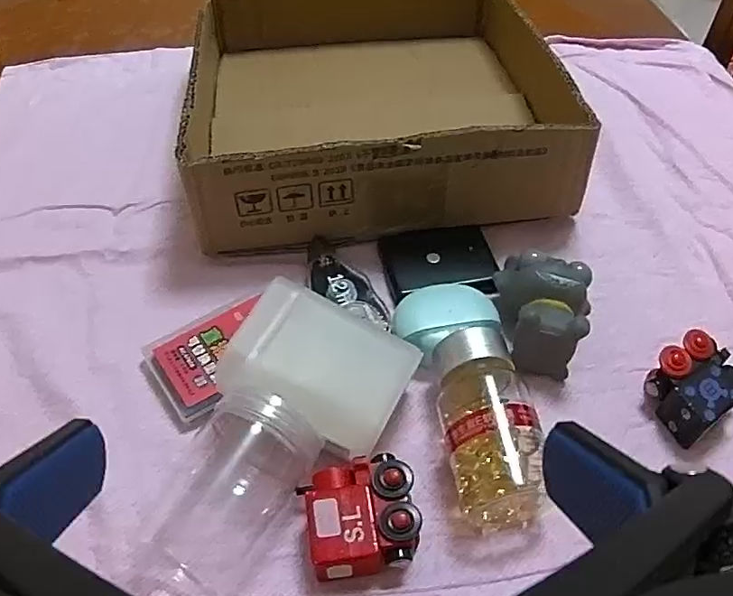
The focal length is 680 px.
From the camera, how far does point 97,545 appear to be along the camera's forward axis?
0.290 meters

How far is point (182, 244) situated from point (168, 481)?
165 mm

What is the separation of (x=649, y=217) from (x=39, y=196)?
0.441 metres

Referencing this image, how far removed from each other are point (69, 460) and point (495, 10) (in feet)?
1.749

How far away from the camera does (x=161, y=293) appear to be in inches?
15.53

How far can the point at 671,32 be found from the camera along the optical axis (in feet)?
2.100

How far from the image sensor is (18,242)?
0.418m

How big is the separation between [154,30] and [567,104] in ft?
1.386

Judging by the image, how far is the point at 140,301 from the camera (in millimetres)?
390

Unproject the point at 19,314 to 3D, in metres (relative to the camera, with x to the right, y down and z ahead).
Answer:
(-0.215, 0.012, 0.379)

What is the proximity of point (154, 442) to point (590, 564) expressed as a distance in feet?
0.967

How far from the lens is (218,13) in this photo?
20.70 inches

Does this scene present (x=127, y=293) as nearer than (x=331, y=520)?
No

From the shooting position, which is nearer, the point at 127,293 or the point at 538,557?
the point at 538,557

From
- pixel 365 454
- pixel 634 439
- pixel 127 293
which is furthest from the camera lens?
pixel 127 293

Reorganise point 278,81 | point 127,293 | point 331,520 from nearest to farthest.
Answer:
point 331,520, point 127,293, point 278,81

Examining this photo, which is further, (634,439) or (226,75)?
(226,75)

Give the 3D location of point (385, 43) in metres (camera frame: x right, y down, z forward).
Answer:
(0.018, -0.225, 0.568)

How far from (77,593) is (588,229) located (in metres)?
0.421

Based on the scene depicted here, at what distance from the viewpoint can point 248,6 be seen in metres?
0.528

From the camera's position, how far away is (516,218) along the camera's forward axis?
426mm

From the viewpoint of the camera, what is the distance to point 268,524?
0.998 feet

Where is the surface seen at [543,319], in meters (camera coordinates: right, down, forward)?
(0.092, 0.011, 0.340)
